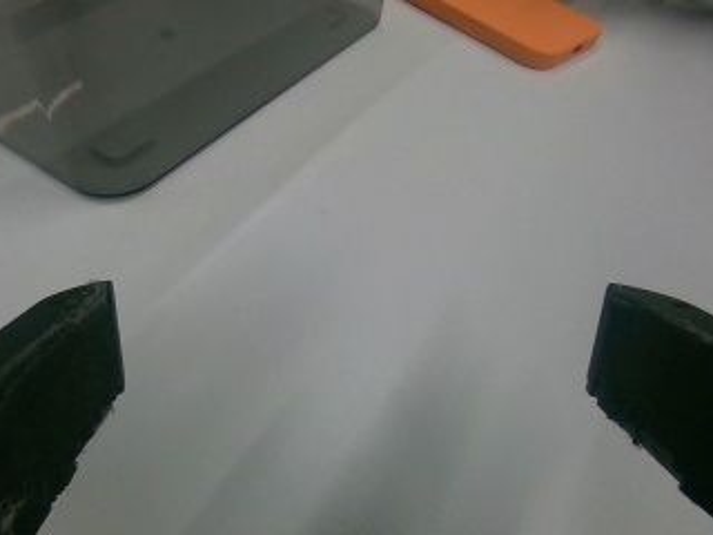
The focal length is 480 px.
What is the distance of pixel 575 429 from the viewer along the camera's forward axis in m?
0.153

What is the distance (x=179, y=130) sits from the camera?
20.9 centimetres

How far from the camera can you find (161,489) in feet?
0.398

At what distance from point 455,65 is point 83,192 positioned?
212 mm

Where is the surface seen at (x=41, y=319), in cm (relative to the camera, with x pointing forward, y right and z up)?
(6.6, -4.6, -0.8)

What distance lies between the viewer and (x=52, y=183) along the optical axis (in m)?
0.179

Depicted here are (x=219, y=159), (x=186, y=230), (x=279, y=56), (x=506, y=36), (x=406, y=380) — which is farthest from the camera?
(x=506, y=36)

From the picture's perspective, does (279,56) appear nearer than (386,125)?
No

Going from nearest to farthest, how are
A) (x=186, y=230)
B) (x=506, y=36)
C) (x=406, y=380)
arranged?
(x=406, y=380) < (x=186, y=230) < (x=506, y=36)

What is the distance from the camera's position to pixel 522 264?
0.633ft

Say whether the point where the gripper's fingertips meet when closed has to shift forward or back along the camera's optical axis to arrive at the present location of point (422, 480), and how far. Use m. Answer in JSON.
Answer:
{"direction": "forward", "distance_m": 0.022}

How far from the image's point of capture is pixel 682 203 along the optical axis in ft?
0.765

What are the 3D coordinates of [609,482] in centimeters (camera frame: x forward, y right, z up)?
(14.4, 7.1, -6.1)

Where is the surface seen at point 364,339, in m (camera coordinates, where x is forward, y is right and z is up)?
(0.160, 0.002, -0.024)

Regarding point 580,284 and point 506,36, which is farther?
point 506,36

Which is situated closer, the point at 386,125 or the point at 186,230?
the point at 186,230

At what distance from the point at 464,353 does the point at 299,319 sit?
0.055 m

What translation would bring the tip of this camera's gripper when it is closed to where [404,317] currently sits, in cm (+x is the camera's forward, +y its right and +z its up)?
(5.5, 1.6, -1.1)

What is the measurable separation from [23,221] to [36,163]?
0.032m

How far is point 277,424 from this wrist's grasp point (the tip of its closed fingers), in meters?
0.051

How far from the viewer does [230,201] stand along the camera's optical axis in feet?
0.620

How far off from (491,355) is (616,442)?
4.3 centimetres

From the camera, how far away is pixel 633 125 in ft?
0.884

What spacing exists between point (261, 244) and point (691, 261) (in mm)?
174

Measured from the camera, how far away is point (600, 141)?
0.255 metres

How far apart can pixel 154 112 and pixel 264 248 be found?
9.4 centimetres

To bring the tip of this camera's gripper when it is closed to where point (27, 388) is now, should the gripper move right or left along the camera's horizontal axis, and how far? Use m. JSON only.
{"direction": "left", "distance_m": 0.040}
